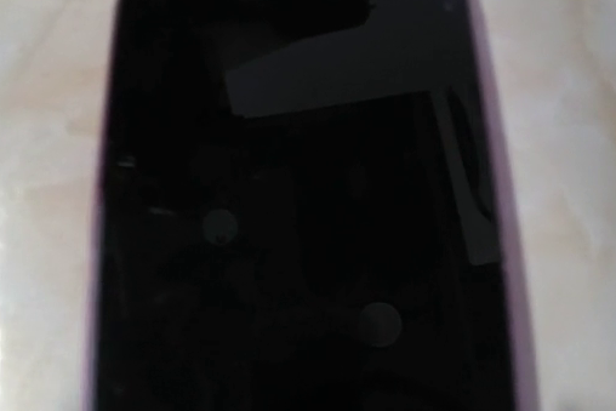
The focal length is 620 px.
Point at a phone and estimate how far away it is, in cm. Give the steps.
Location: (308, 262)
Edge pixels: (98, 192), (511, 192)
Size in pixels = 511 - 98 = 413 px
True size ≈ 7.8 cm
Distance = focal length * true size / size in pixels = 620 * 7.8 / 413 = 11.7 cm
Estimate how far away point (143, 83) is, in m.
0.12
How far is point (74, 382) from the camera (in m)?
0.10
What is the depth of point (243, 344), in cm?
10.2
